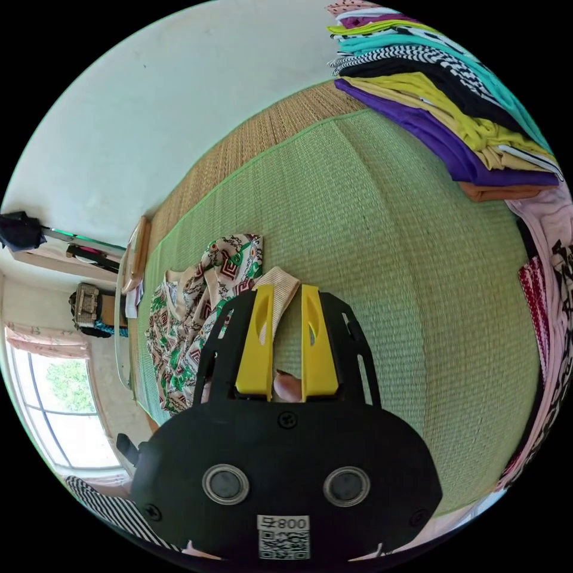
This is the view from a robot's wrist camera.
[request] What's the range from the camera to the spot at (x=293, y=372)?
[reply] 179 millimeters
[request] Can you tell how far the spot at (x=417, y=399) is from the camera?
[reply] 109 millimeters
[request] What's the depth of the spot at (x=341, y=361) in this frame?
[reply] 68 millimeters
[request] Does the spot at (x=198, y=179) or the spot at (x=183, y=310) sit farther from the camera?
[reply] the spot at (x=198, y=179)
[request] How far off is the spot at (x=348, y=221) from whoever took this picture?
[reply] 167 millimeters
